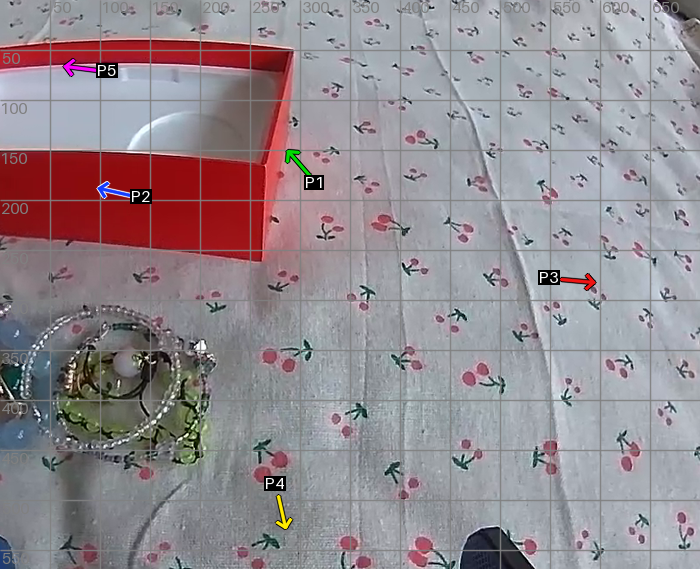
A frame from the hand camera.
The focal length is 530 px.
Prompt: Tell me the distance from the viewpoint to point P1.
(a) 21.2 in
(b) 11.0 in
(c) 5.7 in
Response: b

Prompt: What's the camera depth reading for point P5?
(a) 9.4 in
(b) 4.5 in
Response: a

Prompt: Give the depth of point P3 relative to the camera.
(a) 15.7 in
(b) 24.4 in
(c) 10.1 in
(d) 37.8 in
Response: c

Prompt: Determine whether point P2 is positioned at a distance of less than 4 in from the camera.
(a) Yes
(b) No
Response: b

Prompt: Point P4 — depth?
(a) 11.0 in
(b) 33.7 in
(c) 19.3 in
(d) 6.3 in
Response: d

